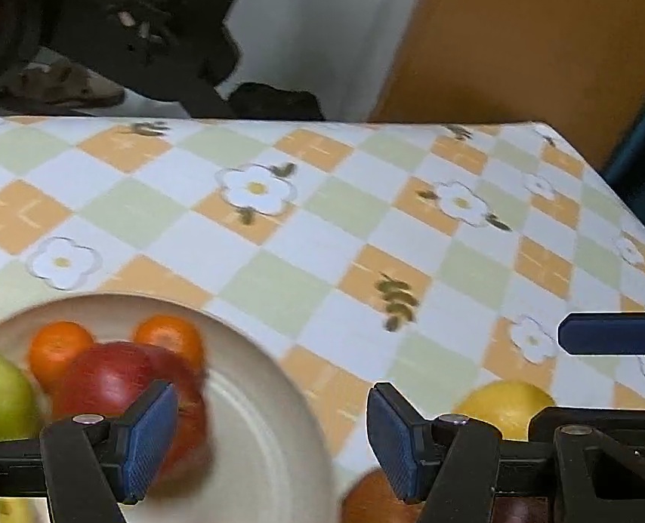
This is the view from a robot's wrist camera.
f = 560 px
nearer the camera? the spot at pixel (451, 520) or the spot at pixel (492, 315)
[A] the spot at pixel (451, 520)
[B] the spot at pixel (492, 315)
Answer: A
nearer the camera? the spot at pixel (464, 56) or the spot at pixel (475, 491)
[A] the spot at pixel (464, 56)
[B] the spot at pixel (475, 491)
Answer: B
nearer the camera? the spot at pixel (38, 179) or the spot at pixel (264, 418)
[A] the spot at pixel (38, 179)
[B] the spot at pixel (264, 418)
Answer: B
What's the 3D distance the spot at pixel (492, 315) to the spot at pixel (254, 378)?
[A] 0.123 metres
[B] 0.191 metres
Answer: B
